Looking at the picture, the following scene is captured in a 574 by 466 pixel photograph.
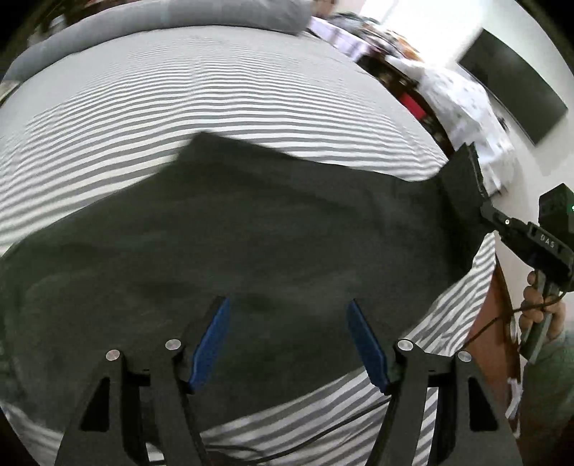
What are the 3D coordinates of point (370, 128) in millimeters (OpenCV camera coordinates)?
(160, -217, 363)

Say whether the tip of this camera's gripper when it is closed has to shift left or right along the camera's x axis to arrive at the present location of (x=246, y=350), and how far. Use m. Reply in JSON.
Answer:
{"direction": "left", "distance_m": 0.030}

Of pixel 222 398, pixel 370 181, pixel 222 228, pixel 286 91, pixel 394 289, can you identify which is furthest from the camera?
pixel 286 91

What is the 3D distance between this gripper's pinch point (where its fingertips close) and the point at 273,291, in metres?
0.042

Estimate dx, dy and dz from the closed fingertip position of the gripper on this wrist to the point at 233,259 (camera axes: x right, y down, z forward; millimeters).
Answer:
(-42, -20, 40)

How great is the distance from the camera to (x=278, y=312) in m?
0.166

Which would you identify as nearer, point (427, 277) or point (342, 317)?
point (342, 317)

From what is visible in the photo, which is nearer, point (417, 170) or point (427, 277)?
point (427, 277)

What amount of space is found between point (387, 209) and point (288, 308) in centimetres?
17.8

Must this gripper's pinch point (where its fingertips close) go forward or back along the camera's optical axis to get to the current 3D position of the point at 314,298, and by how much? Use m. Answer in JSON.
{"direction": "forward", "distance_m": 0.050}

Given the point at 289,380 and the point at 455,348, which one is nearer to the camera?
the point at 289,380

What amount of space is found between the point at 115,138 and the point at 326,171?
261mm

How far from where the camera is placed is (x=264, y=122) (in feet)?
0.871

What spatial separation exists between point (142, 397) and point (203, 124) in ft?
0.933

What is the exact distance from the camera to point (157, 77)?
0.830ft

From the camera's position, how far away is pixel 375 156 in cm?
31.7

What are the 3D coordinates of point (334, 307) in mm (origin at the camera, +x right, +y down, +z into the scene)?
(41, 57, 183)

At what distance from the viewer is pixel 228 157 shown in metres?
0.203

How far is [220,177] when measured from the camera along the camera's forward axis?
0.640 feet

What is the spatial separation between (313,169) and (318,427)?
10.59 inches

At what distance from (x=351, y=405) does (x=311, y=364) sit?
7.7 cm

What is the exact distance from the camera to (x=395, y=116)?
46.4 cm

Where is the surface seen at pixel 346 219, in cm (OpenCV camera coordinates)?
(6.1, -2.3, 22.2)

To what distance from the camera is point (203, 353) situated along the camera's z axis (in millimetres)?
72

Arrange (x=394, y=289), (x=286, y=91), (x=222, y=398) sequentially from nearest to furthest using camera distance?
(x=222, y=398) → (x=394, y=289) → (x=286, y=91)

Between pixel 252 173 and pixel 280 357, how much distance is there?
167 mm

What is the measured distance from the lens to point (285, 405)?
0.153 m
